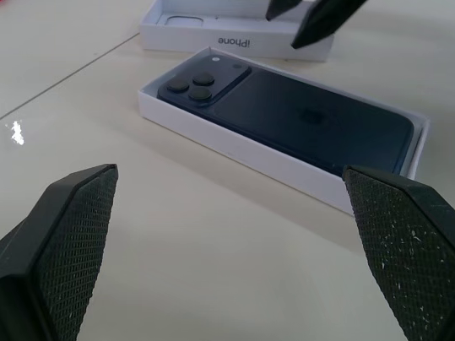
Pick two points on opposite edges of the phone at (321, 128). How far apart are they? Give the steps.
Physical size ≈ 15.8 cm
Edges: (171, 78), (405, 156)
Apparent size = √((405 − 171)² + (156 − 78)²) = 247 px
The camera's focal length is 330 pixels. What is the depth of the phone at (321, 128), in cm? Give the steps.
Depth = focal length × physical size ÷ apparent size = 330 × 15.8 ÷ 247 = 21.1 cm
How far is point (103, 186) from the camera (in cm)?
9.1
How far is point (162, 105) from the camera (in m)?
0.225
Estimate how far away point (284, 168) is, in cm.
19.0
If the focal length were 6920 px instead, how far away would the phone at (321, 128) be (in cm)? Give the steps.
Depth = focal length × physical size ÷ apparent size = 6920 × 15.8 ÷ 247 = 442.7 cm
